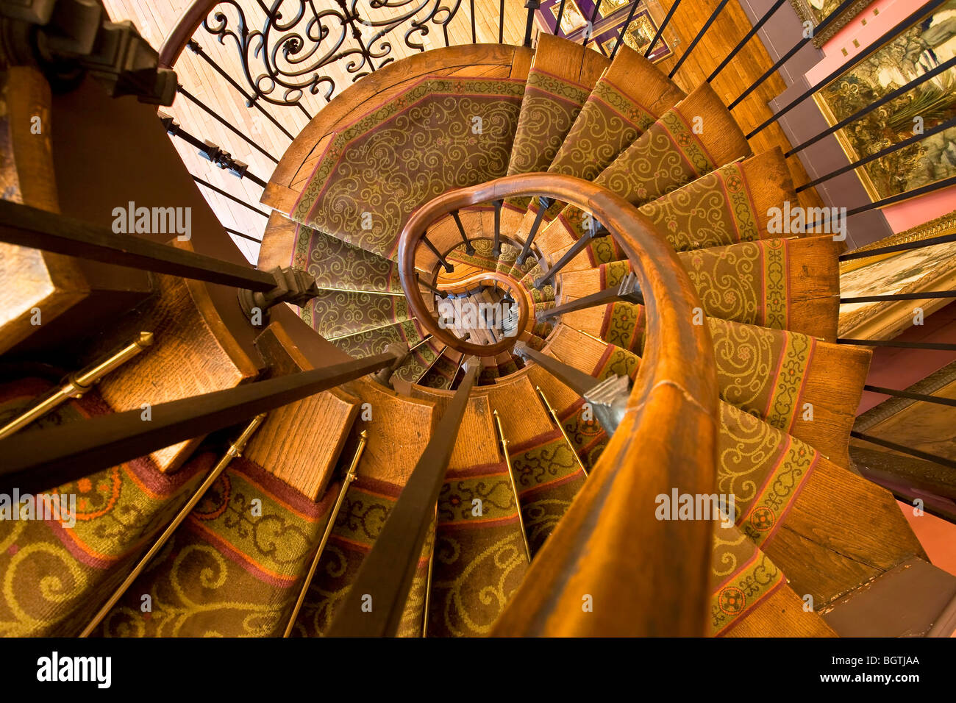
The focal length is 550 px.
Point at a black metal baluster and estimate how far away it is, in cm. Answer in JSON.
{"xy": [402, 533], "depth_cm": 68.7}
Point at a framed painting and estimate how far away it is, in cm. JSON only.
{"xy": [637, 37], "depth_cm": 405.7}
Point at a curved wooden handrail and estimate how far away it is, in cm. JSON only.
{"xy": [636, 452], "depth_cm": 64.4}
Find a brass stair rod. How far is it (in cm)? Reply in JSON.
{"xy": [177, 520], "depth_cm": 106.4}
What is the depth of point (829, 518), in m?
1.653
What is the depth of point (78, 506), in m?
0.937
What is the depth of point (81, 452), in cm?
63.7
